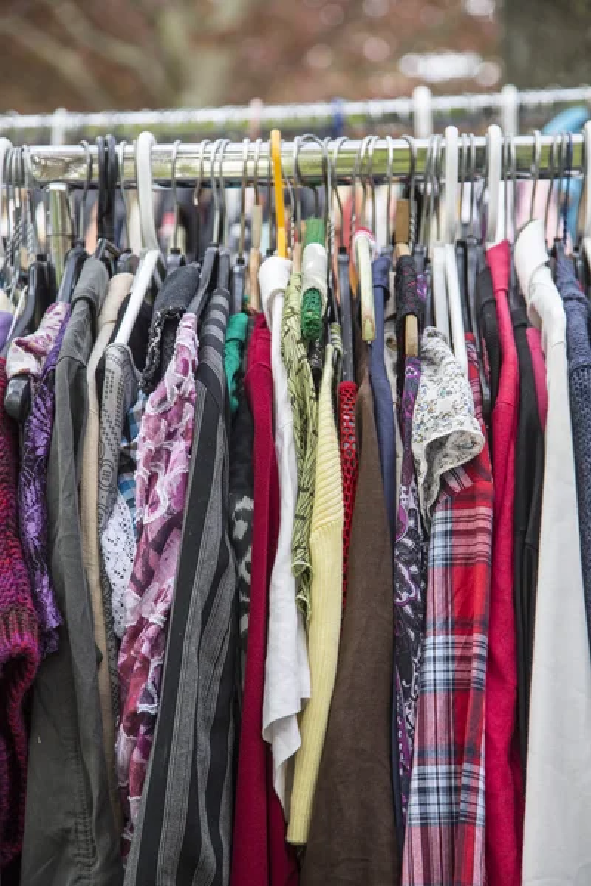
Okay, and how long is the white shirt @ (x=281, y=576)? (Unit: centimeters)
about 54.8cm
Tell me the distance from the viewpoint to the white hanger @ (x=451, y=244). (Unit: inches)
about 58.3in
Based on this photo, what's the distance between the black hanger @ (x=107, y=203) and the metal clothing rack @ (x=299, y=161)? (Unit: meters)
about 0.232m
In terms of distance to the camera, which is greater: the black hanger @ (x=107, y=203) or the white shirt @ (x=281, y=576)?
the black hanger
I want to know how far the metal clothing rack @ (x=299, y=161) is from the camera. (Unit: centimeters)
about 149.3cm
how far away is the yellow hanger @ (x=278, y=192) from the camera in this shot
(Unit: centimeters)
about 148.0cm
